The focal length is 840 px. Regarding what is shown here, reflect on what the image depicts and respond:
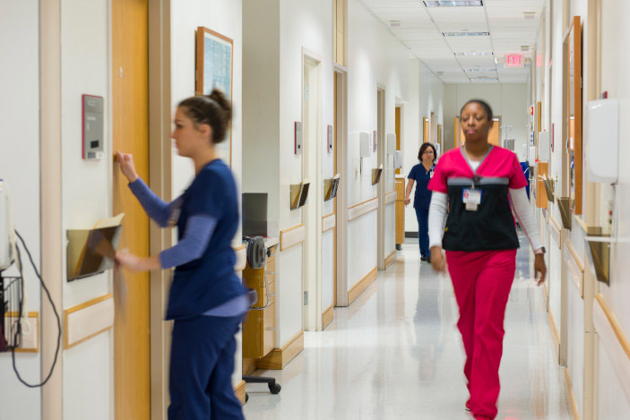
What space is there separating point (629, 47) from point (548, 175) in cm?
605

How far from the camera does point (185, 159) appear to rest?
13.6ft

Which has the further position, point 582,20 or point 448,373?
point 448,373

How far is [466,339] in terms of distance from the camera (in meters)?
4.84

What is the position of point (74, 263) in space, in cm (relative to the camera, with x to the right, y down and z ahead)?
(-87, 19, 305)

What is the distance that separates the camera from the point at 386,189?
473 inches

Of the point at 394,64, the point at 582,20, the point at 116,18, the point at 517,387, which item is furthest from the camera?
the point at 394,64

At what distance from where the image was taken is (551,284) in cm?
805

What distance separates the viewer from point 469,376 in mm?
4961

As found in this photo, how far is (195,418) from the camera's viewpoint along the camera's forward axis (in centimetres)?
315

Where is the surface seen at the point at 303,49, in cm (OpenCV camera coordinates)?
(-9, -130, 683)

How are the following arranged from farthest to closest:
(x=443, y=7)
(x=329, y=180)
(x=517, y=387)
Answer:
(x=443, y=7) > (x=329, y=180) > (x=517, y=387)

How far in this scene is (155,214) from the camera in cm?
334

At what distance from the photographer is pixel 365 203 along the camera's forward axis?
32.7ft

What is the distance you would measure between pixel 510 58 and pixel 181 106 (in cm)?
1230

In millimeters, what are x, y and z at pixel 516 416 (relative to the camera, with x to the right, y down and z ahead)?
(1193, 1225, 4997)

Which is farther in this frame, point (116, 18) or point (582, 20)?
point (582, 20)

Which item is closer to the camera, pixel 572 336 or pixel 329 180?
pixel 572 336

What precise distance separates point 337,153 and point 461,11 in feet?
10.8

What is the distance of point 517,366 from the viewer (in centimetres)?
625

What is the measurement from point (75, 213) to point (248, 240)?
95.8 inches

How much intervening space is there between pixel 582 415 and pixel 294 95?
3415 mm

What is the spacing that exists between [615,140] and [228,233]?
4.58 feet
